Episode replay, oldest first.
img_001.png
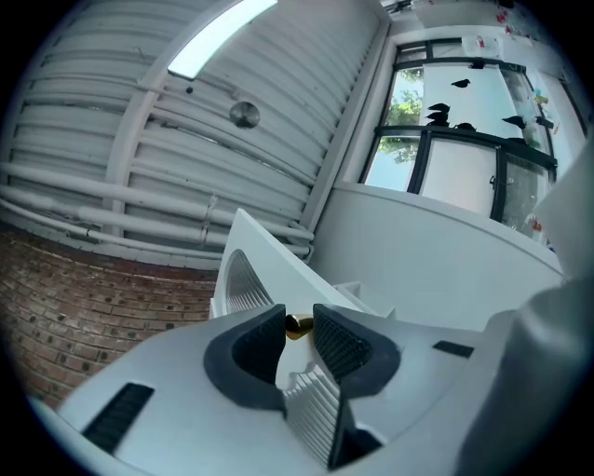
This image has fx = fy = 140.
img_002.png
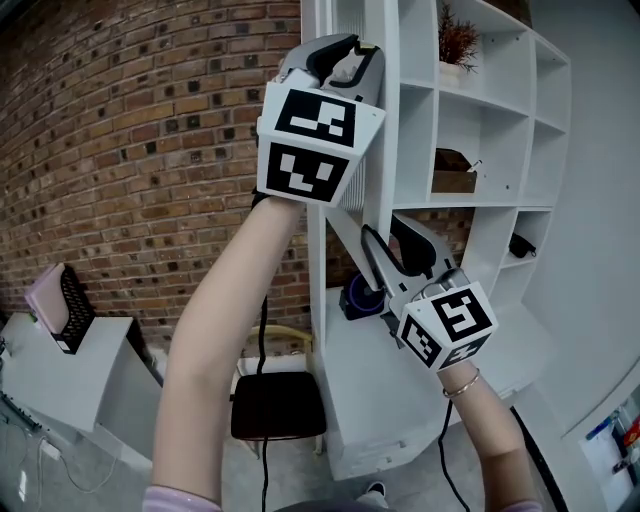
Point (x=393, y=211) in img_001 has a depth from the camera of 1034 mm.
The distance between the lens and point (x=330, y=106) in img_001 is 1313 mm.
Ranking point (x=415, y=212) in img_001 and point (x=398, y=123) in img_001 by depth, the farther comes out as point (x=398, y=123) in img_001.
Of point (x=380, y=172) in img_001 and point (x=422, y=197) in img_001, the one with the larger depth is point (x=380, y=172) in img_001.
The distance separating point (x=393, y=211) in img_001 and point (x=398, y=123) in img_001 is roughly 1366 mm.
